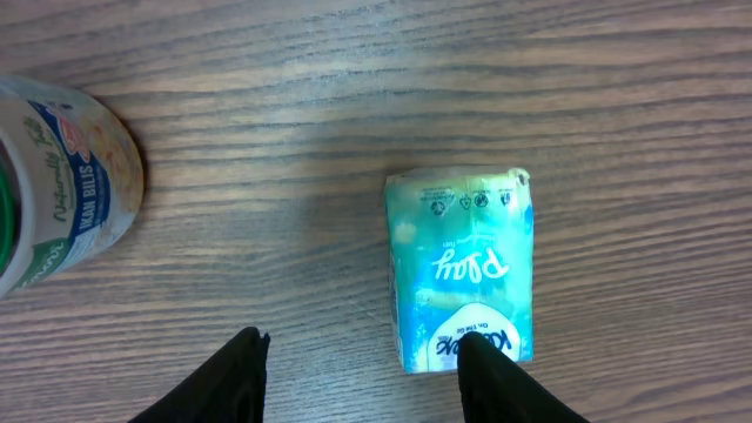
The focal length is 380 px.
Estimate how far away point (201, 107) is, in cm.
14.6
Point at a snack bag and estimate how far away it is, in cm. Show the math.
Pixel: (458, 207)
Edges: (389, 272), (532, 264)
Apparent size = √((532 − 389)² + (272 − 264)²) = 143 px
Real size ≈ 5.1 cm
Distance from the camera = focal length × real size / apparent size = 380 × 5.1 / 143 = 13.6 cm
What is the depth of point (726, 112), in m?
0.156
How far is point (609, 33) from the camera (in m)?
0.148
